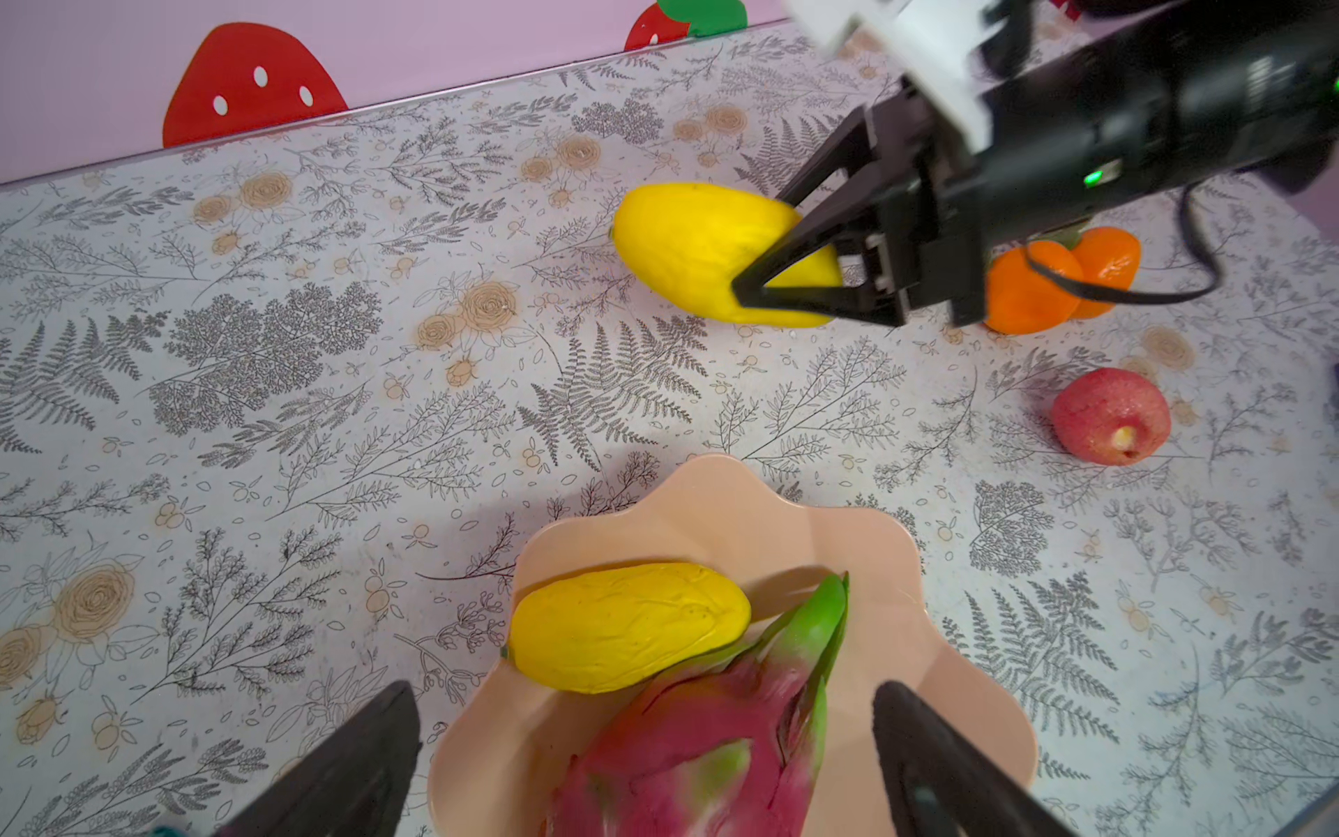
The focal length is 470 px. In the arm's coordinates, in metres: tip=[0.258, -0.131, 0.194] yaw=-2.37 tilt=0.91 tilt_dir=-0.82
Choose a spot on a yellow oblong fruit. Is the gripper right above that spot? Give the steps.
Yellow oblong fruit: pixel (628, 626)
Spot straight below the gripper: (638, 688)
Offset right in the picture ≈ -0.005 m
Offset up in the picture ≈ 0.024 m
Picture right, in the arm's axes = (cos(yaw), sin(yaw)) = (cos(-2.37), sin(-2.37)) = (-0.717, -0.697)
Picture up, in the arm's axes = (-sin(yaw), cos(yaw)) = (0.697, -0.717)
Move = offset right * picture right + offset up * picture up = -0.005 * (-0.717, -0.697) + 0.024 * (0.697, -0.717) = (0.020, -0.014) m
Target = tip + move = (0.258, -0.131) + (0.020, -0.014) = (0.278, -0.145) m
Distance to move = sqrt(0.020^2 + (-0.014)^2) = 0.024 m
Lined up (within 0.02 m)? 0.024 >= 0.02, so no
